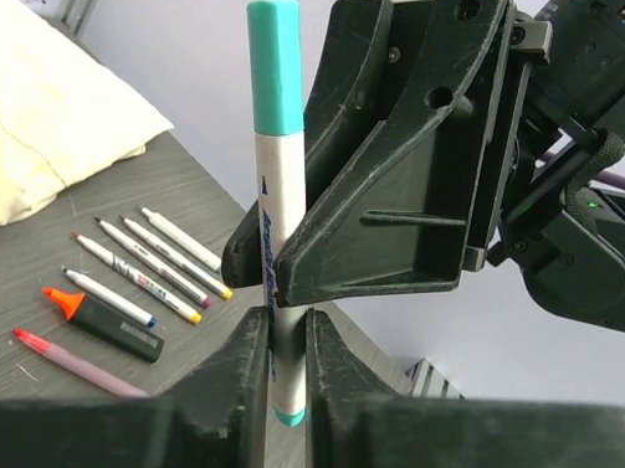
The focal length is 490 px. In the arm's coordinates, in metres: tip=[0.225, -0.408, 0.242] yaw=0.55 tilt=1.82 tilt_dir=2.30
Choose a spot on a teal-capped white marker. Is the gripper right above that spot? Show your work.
Teal-capped white marker: pixel (273, 20)
Going straight down, the gripper lands at: (282, 320)
Offset right in the image ≈ -0.050 m
Offset up in the image ≈ 0.005 m
Image right, in the arm's axes = (cos(yaw), sin(yaw)) = (cos(0.55), sin(0.55)) = (0.853, 0.523)
Image up, in the arm's axes = (-sin(yaw), cos(yaw)) = (-0.523, 0.853)
Move = offset right × image right + offset up × image up = -0.050 × (0.853, 0.523) + 0.005 × (-0.523, 0.853) = (-0.045, -0.022) m
New position = tip + move = (0.225, -0.408) + (-0.045, -0.022) = (0.180, -0.430) m
Distance to move = √((-0.045)² + (-0.022)²) = 0.050 m
Lined up (within 0.02 m)? 0.050 ≥ 0.02, so no
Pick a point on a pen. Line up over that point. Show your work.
Pen: pixel (111, 231)
Going straight down, the gripper lands at: (282, 320)
Offset right in the image ≈ -0.059 m
Offset up in the image ≈ 0.283 m
Image right, in the arm's axes = (cos(yaw), sin(yaw)) = (cos(0.55), sin(0.55)) = (0.853, 0.523)
Image up, in the arm's axes = (-sin(yaw), cos(yaw)) = (-0.523, 0.853)
Move = offset right × image right + offset up × image up = -0.059 × (0.853, 0.523) + 0.283 × (-0.523, 0.853) = (-0.198, 0.211) m
New position = tip + move = (0.225, -0.408) + (-0.198, 0.211) = (0.027, -0.197) m
Distance to move = √((-0.198)² + 0.211²) = 0.289 m
Already lined up (within 0.02 m)? 0.289 ≥ 0.02, so no
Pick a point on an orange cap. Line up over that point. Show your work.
Orange cap: pixel (70, 303)
Going straight down, the gripper lands at: (282, 320)
Offset right in the image ≈ -0.056 m
Offset up in the image ≈ 0.172 m
Image right, in the arm's axes = (cos(yaw), sin(yaw)) = (cos(0.55), sin(0.55)) = (0.853, 0.523)
Image up, in the arm's axes = (-sin(yaw), cos(yaw)) = (-0.523, 0.853)
Move = offset right × image right + offset up × image up = -0.056 × (0.853, 0.523) + 0.172 × (-0.523, 0.853) = (-0.138, 0.117) m
New position = tip + move = (0.225, -0.408) + (-0.138, 0.117) = (0.087, -0.291) m
Distance to move = √((-0.138)² + 0.117²) = 0.181 m
Already lined up (within 0.02 m)? 0.181 ≥ 0.02, so no
